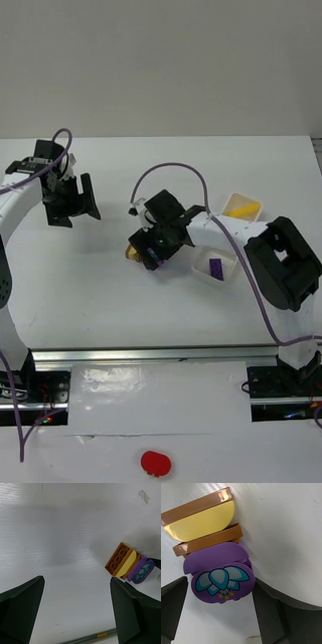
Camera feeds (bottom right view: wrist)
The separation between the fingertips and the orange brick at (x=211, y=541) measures 2.1 inches.
